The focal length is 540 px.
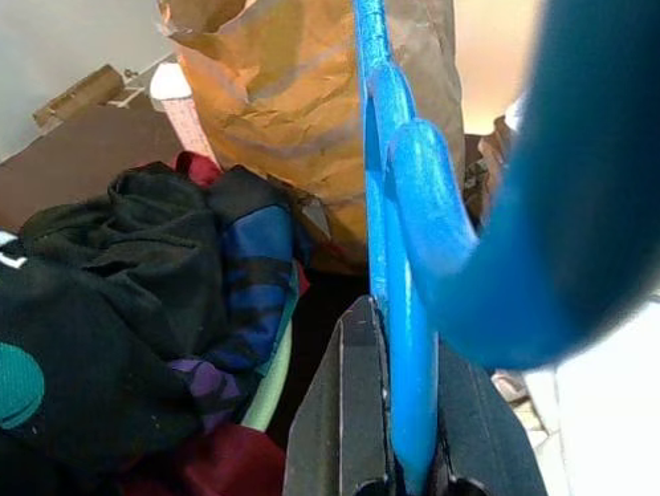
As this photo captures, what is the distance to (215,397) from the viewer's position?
27.2cm

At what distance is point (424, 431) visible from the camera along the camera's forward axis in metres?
0.068

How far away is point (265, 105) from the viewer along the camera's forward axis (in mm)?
291

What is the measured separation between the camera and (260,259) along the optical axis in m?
0.316

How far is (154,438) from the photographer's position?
0.246 meters

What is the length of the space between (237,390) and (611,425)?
17.6 centimetres

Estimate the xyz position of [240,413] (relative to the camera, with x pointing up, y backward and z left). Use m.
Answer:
(-0.089, -0.297, 0.048)

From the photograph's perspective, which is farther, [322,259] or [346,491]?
[322,259]

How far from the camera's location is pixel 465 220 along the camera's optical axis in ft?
0.181

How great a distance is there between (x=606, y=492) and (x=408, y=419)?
0.542 feet

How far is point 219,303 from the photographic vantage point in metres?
0.298

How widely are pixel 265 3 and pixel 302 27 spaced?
21 mm

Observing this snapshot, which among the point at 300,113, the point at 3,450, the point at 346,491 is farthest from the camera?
the point at 300,113

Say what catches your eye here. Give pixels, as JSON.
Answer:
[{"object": "hanger", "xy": [377, 173]}]

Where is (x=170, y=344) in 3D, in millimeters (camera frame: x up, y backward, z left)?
(-46, -265, 78)

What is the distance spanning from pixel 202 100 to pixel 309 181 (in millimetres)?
83

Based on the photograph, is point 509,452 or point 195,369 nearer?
point 509,452

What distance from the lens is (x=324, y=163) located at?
1.017ft
